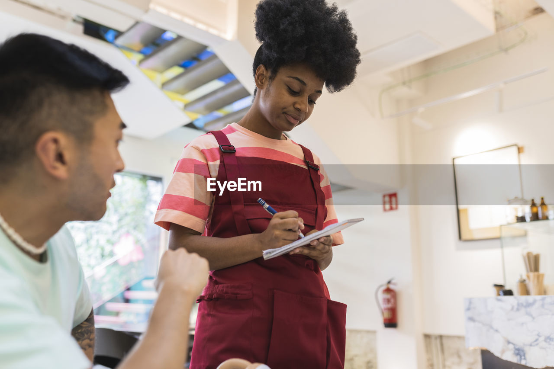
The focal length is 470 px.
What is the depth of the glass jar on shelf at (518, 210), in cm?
458.6
